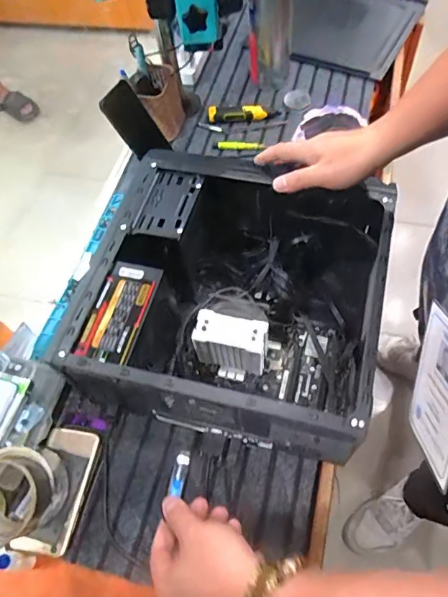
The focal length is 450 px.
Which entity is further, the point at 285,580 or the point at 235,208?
the point at 235,208

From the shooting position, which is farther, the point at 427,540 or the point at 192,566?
the point at 427,540

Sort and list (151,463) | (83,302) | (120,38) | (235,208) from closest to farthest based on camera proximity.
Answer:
(83,302)
(151,463)
(235,208)
(120,38)

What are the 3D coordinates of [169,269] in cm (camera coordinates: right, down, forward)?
(-8.2, -4.5, 68.5)

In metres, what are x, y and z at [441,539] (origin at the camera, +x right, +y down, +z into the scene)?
(0.608, 0.674, 1.241)

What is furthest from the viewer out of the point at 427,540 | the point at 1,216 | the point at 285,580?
the point at 1,216

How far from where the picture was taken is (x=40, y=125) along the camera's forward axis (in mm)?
2450

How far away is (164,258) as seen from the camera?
0.682 meters

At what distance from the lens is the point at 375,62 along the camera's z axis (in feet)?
3.200

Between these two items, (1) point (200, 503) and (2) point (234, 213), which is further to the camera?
(2) point (234, 213)

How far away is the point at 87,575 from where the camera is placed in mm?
554

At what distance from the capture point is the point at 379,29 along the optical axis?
1.034 metres

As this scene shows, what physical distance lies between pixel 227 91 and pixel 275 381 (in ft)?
2.176

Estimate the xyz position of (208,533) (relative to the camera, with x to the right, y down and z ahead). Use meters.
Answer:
(-0.014, 0.211, 0.408)

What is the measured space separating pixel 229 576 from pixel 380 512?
924mm

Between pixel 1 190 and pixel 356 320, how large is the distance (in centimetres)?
195.4

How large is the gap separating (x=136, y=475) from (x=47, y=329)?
0.270 meters

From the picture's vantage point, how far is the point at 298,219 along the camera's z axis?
0.656 metres

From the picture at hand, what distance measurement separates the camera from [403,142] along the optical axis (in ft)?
1.626

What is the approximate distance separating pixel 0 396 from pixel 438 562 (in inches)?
48.07

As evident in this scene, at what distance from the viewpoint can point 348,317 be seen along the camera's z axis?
647 millimetres

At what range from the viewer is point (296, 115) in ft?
2.977

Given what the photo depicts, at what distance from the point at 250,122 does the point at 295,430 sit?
0.657 meters
